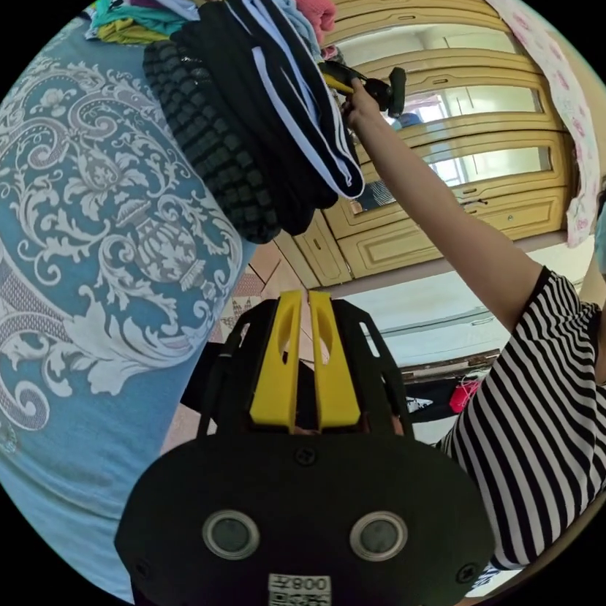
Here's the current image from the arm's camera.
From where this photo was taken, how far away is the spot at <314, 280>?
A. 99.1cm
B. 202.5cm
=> B
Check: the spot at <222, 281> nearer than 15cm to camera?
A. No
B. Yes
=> A
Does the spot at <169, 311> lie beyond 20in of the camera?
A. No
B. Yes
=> A
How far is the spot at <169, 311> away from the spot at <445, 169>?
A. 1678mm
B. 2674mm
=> A
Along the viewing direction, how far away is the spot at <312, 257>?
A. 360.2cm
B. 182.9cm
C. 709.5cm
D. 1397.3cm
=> B
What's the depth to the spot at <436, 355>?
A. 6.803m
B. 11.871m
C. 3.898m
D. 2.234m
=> D
